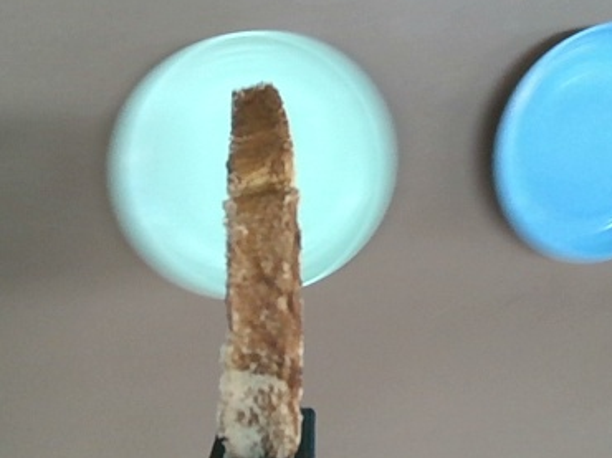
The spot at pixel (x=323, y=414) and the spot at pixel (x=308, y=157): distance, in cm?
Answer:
23.3 centimetres
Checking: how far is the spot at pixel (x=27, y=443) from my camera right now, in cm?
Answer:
52.4 centimetres
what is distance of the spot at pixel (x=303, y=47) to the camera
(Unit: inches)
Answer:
17.8 inches
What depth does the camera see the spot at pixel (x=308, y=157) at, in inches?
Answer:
19.2 inches
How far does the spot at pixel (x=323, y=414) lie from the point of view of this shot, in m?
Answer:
0.571 metres
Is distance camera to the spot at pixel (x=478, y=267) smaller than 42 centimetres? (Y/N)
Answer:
N
